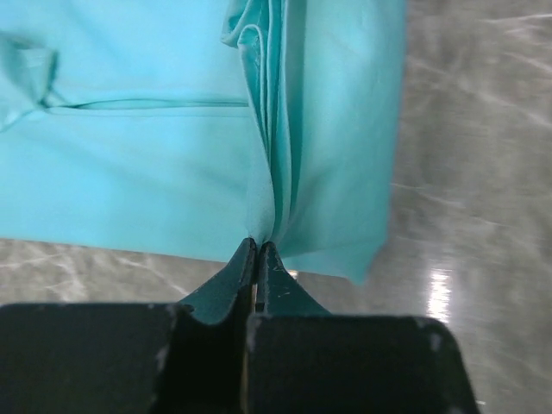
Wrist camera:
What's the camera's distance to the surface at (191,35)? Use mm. 244 mm
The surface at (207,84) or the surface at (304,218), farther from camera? the surface at (207,84)
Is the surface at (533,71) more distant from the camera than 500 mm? no
